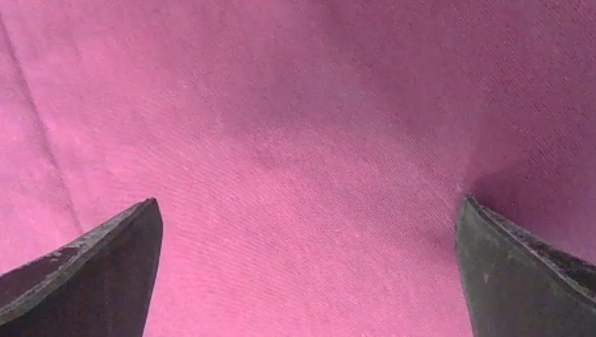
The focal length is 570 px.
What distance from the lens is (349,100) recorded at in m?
0.155

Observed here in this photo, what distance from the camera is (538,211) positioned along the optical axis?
0.140 metres

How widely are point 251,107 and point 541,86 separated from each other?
82 millimetres

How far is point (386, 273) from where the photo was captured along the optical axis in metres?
0.168

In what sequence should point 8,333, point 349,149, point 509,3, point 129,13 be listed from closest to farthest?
point 8,333 < point 509,3 < point 349,149 < point 129,13

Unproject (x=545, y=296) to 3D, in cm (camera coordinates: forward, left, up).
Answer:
(9.5, -4.2, -2.2)

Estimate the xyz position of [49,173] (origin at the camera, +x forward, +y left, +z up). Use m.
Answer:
(0.230, 0.100, -0.002)

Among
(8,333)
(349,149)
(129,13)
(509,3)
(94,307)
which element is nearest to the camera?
(8,333)

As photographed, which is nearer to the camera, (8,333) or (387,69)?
(8,333)

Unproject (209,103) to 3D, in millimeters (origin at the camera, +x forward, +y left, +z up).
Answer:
(179, 28, 20)

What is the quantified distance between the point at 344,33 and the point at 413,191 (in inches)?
1.83

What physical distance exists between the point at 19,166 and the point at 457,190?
18.2 centimetres

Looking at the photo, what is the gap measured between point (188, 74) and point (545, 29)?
0.105 m

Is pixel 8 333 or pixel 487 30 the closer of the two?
pixel 8 333

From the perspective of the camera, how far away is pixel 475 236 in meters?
0.136

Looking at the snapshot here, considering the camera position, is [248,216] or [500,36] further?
[248,216]

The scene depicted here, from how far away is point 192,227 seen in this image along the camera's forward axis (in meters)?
0.201

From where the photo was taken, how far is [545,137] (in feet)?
0.437

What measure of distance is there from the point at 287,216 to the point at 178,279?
60 mm

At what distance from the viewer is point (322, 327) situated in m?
0.188

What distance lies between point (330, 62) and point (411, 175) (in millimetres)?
38

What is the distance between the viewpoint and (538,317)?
0.322 feet

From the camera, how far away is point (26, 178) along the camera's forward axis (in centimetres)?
23.8
